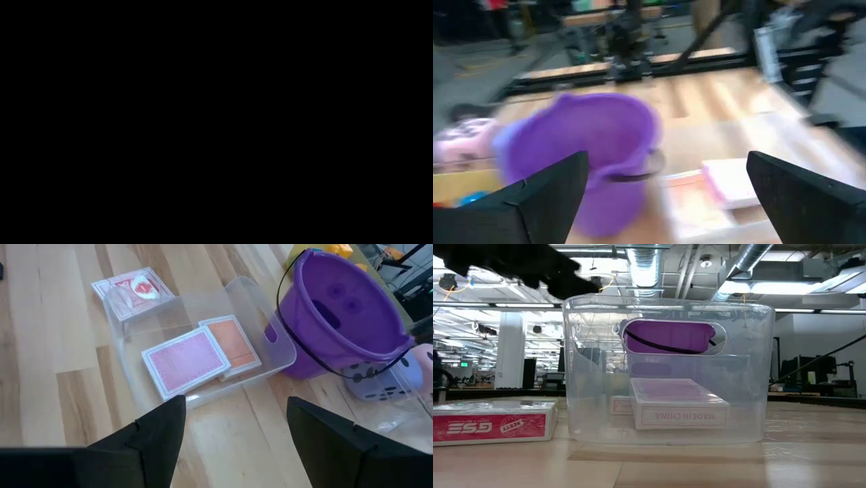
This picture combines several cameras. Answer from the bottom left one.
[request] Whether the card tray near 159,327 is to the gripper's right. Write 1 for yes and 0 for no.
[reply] 0
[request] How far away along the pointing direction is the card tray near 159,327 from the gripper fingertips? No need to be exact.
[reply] Looks like 22 cm.
